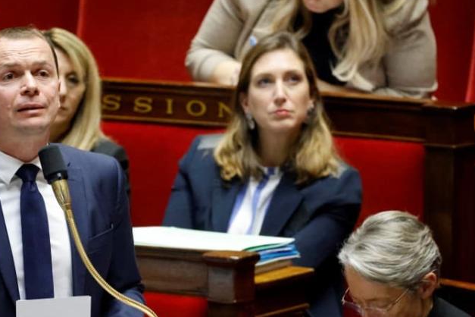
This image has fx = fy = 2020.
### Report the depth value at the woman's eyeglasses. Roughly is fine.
420 cm

